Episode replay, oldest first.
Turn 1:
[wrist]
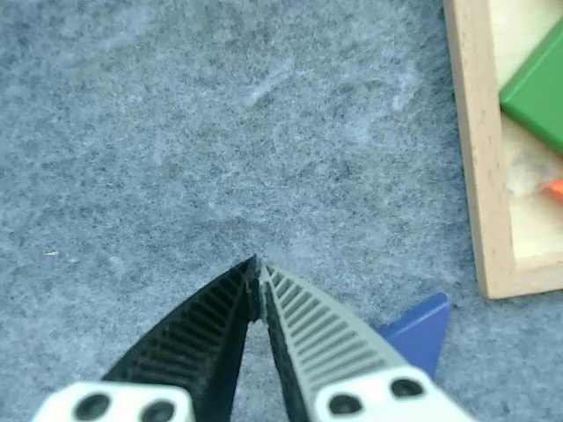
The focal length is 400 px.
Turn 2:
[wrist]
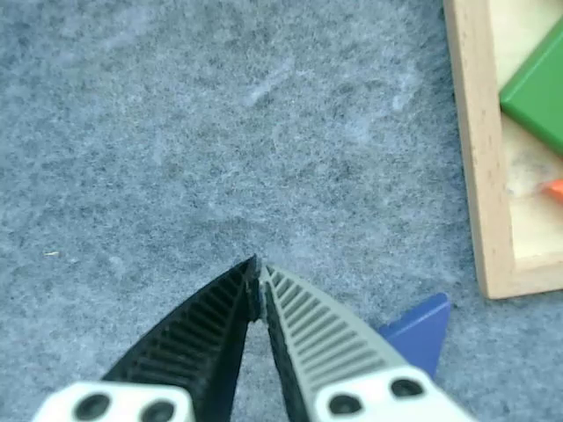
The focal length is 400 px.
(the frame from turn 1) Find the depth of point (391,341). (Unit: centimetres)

About 13.6 cm.

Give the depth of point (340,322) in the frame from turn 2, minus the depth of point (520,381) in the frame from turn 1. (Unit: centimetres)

-5.5 cm.

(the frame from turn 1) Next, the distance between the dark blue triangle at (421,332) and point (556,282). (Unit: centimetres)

About 4.6 cm.

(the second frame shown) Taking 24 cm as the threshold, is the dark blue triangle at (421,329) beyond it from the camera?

No.

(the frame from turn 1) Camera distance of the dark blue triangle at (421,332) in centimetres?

About 13.5 cm.

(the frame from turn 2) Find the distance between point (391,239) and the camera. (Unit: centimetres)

About 13.7 cm.

